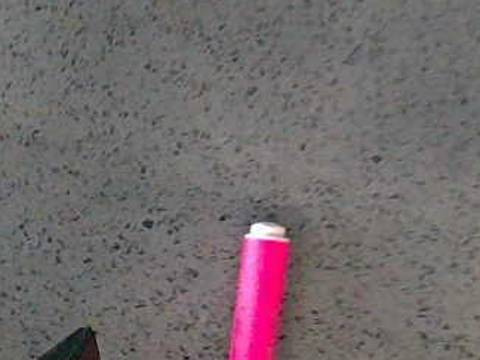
the pink pen near (x=261, y=283) left/right from fingers	Left: 1.6 centimetres.
the pink pen near (x=261, y=283) depth along approach from fingertips	8.5 centimetres.
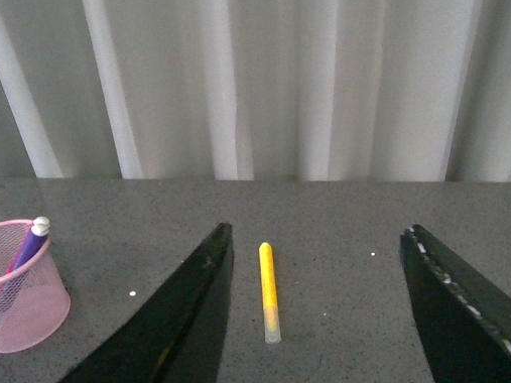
the pink cup near (x=34, y=306) left/right from fingers	Left: 23.8 centimetres.
the pink cup near (x=34, y=306) depth along approach from fingertips	17.1 centimetres.
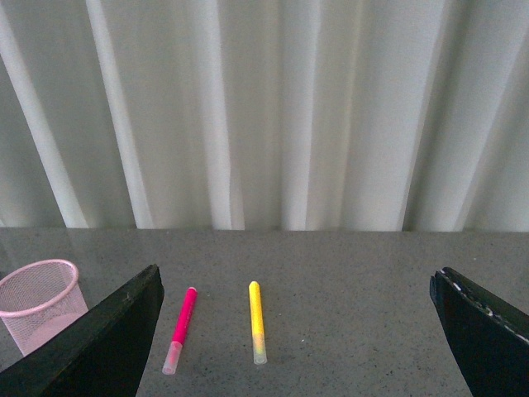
the pink pen near (x=180, y=330) left/right from fingers	Left: 11.8 centimetres.
the pink pen near (x=180, y=330) depth along approach from fingertips	21.0 centimetres.
